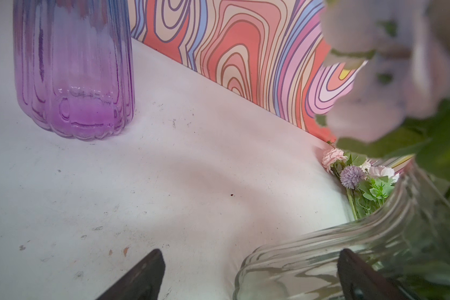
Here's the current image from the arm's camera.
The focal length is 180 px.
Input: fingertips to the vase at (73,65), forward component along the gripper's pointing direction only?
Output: Approx. 0.120 m.
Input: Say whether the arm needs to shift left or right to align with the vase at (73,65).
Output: Left.
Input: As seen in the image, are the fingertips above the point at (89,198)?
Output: No.
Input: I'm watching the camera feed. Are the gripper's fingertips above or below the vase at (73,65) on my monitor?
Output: Below.
